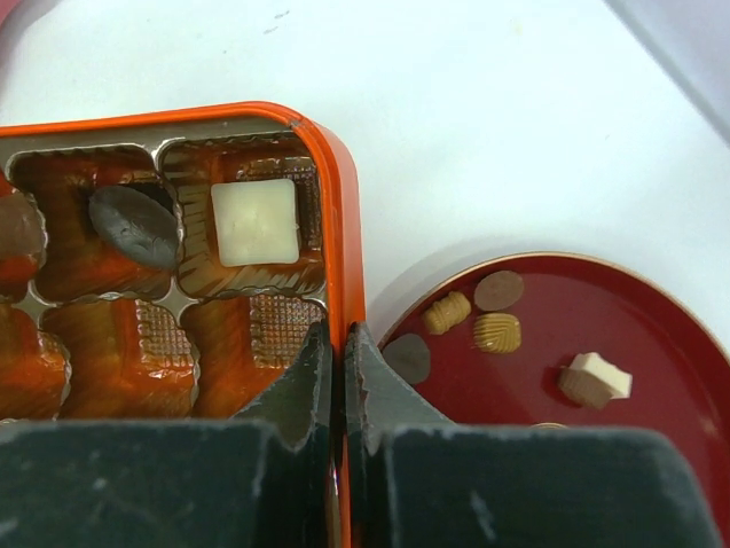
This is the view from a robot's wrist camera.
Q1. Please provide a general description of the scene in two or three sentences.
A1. An orange-rimmed box with a compartmented brown insert stands on a white surface, with a few pieces resembling chocolates in its upper compartments. To its right is a round dark-red plate or lid holding several more small pieces in brown, tan and white. The dark jaws of a gripper are visible at the bottom of the view, by the edge of the box.

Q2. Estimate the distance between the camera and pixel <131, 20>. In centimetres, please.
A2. 34.8 centimeters.

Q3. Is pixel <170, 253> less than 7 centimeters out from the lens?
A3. Nope.

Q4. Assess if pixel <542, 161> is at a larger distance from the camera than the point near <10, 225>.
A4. Yep.

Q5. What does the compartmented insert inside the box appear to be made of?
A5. Thin, shiny moulded plastic.

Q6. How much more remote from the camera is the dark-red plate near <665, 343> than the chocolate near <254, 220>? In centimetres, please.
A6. 22.5 centimeters.

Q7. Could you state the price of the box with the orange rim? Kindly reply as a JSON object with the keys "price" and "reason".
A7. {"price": null, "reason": "The price cannot be determined from the photo."}

